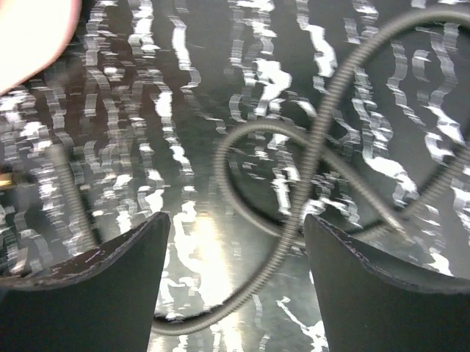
- left/right shift for the black hose at x=457, y=14 (centimetres): right by 19.7
- the black hose at x=457, y=14 approach depth from fingertips (centimetres): 19.2
